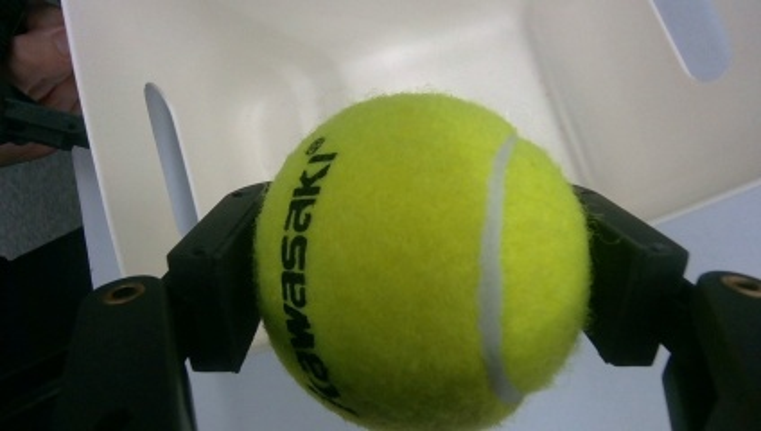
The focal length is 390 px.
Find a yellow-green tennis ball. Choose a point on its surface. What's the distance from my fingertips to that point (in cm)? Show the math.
Where the fingertips would meet: pixel (410, 238), depth ~ 11.2 cm
Yellow-green tennis ball: pixel (420, 252), depth ~ 6.0 cm
Forward = object depth - fingertip depth = 6.0 - 11.2 = -5.2 cm
Right of the fingertips ~ -0.2 cm
Down from the fingertips ~ -0.1 cm
Straight-line distance = sqrt(forward**2 + right**2 + down**2) = sqrt((-5.2)**2 + (-0.2)**2 + (-0.1)**2) = 5.2 cm
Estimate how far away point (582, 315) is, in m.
0.07
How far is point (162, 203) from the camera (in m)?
0.16
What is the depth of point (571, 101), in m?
0.28
